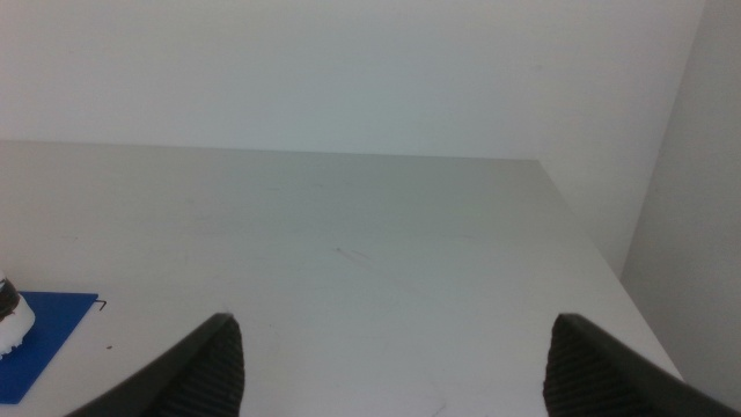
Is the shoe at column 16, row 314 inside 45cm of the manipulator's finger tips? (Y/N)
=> Y
